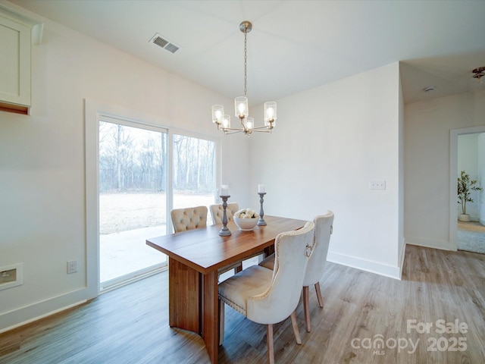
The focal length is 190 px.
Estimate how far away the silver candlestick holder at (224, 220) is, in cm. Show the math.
Endpoints: (223, 195), (225, 236)
Real size ≈ 40.3 cm
Apparent size = sqrt((225 - 223)^2 + (236 - 195)^2) = 41 px
Distance from the camera = focal length * real size / apparent size = 190 * 40.3 / 41 = 186.8 cm
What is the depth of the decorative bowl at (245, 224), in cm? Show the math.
Endpoints: (233, 219), (258, 221)
Real size ≈ 24.8 cm
Apparent size = sqrt((258 - 233)^2 + (221 - 219)^2) = 25 px
Distance from the camera = focal length * real size / apparent size = 190 * 24.8 / 25 = 188.5 cm
